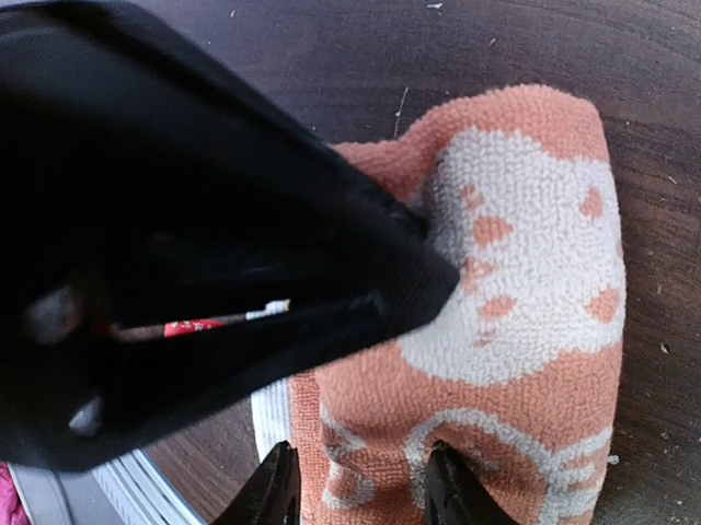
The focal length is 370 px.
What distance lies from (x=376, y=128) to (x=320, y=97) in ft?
0.099

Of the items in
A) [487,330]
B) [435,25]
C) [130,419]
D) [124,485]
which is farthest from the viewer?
[124,485]

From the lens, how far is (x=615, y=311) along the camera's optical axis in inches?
2.30

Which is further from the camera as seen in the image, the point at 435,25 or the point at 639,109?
the point at 435,25

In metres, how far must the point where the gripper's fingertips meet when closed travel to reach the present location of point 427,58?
0.126

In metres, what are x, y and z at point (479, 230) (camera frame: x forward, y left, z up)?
(0.064, -0.022, 0.005)

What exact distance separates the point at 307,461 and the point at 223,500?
0.106m

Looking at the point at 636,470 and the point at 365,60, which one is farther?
the point at 365,60

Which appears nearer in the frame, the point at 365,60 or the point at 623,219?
the point at 623,219

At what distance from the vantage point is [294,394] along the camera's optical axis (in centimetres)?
10.8

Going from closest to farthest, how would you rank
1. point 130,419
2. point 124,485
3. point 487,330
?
point 130,419
point 487,330
point 124,485

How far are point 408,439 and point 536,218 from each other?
57 mm

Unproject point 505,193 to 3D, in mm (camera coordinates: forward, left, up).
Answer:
(62, -27, 12)

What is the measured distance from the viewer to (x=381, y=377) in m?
0.078

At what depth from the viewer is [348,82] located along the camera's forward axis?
12.7cm

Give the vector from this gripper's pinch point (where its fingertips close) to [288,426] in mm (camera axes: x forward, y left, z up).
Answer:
(17, 23, 2)

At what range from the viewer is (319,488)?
101 mm

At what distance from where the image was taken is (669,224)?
75 millimetres

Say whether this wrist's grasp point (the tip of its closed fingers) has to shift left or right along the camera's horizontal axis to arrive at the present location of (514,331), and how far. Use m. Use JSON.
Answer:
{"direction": "right", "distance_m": 0.027}

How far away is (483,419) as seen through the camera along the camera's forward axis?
0.069 metres

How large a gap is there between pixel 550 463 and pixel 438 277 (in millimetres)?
48

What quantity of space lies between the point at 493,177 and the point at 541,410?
0.149ft

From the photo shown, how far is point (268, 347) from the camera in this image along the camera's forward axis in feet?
0.181

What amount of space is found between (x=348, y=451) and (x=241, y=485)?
109 mm

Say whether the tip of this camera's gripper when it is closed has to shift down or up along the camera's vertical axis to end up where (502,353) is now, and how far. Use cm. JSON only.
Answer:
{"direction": "up", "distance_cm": 3.7}

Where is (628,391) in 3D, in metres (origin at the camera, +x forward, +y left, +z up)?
(0.079, -0.075, -0.036)

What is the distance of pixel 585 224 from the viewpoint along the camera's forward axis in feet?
0.191
